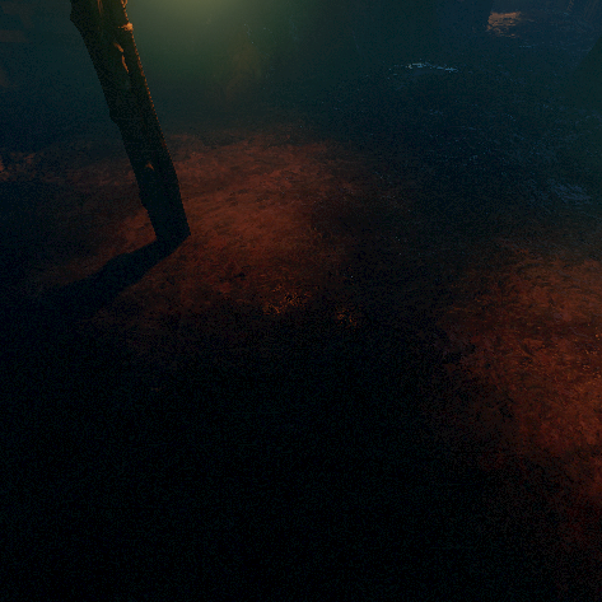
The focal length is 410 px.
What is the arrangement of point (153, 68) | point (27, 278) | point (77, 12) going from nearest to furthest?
1. point (77, 12)
2. point (27, 278)
3. point (153, 68)

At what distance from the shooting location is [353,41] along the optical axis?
11741 millimetres

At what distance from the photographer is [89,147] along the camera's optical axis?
9.17 metres

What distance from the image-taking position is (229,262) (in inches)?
266

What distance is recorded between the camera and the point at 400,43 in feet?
42.2

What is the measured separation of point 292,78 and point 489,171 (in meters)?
5.97

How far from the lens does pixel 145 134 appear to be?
581 centimetres

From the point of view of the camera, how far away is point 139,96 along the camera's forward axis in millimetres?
5534

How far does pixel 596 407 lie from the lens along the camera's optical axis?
15.6 feet

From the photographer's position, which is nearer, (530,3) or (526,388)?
(526,388)

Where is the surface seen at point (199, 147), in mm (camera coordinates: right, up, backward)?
(-2128, 3259, -9212)

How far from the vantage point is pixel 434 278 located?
6.22 meters

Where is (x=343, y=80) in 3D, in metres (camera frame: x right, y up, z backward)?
(1.23, 6.07, -11.77)

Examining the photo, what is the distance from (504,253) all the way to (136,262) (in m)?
5.96

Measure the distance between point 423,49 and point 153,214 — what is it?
1102 cm

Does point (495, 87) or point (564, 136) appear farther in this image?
point (495, 87)

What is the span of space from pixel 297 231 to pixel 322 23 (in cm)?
767

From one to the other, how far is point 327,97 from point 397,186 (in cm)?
432

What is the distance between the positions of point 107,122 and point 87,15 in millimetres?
5522

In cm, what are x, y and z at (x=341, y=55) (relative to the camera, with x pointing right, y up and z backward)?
(118, 667, -1165)

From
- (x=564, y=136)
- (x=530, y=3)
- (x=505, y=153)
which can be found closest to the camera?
(x=505, y=153)

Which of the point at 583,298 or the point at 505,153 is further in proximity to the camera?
the point at 505,153

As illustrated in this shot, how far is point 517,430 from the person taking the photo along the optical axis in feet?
15.1
